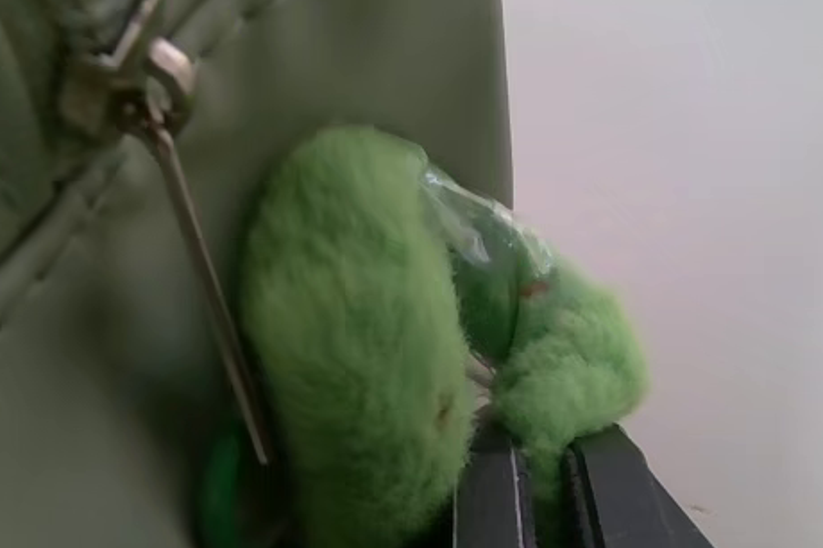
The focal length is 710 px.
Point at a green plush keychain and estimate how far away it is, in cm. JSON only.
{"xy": [385, 274], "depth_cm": 6.5}
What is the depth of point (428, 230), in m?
0.072
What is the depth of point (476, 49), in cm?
8.7
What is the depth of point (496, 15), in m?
0.088
